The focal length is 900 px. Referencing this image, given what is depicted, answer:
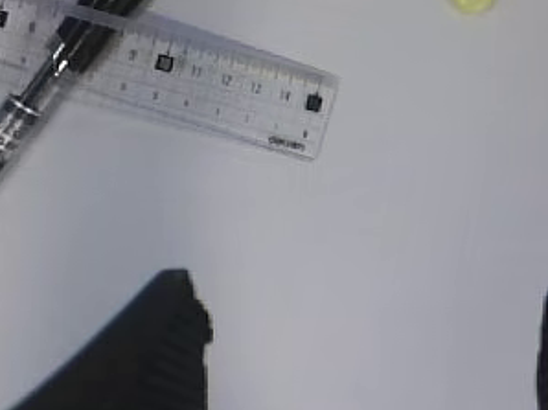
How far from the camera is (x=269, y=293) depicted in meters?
0.309

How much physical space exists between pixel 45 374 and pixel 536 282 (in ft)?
0.542

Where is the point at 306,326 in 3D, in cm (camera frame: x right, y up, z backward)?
(1.1, -4.1, -31.1)

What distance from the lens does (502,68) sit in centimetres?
29.8

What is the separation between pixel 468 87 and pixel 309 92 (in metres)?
0.054

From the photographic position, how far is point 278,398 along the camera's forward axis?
0.314 metres

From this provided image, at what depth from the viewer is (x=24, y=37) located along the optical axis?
0.282 m

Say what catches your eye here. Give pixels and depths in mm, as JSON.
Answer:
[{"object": "ruler", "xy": [210, 83], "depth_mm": 293}]

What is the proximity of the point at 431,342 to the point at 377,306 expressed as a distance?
0.075 feet

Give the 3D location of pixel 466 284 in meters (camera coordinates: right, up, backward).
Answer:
(0.066, -0.027, -0.310)

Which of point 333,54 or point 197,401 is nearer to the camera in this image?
point 197,401

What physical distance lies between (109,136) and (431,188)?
0.352 ft

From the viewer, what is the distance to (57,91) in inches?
11.49

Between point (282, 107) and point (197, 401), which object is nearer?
point (197, 401)

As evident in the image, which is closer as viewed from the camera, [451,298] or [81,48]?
[81,48]

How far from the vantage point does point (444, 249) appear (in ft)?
1.010

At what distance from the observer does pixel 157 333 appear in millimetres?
100

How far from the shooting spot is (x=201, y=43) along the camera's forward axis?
0.290 meters
